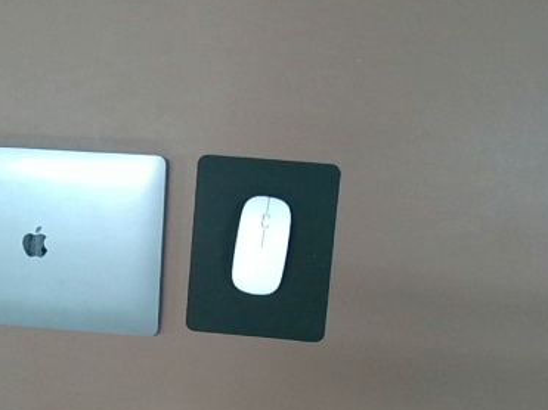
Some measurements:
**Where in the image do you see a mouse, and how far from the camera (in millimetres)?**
(260, 242), 651mm

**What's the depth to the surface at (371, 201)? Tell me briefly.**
I'd estimate 676mm.

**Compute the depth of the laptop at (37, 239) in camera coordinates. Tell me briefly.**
The depth is 651mm.

